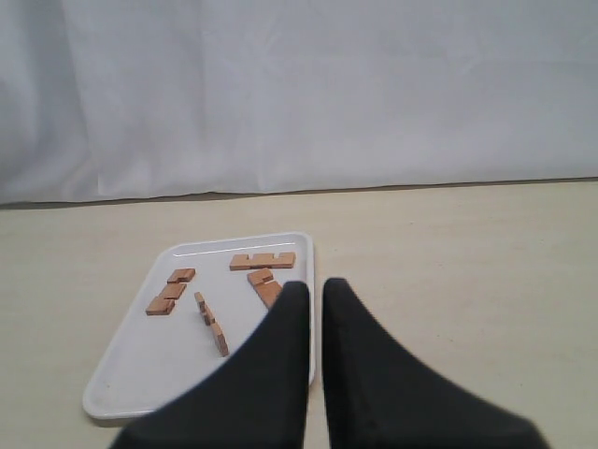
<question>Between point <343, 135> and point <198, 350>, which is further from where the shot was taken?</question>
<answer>point <343, 135></answer>
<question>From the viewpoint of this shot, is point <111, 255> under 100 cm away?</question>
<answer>yes</answer>
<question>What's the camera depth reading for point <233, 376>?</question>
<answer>7.2 cm</answer>
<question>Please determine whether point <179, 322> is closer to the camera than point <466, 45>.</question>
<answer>yes</answer>
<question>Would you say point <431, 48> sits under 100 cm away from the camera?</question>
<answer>yes</answer>
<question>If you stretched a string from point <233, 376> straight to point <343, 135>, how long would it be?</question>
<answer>60.3 cm</answer>
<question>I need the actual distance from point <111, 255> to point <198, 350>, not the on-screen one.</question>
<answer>24.8 cm</answer>
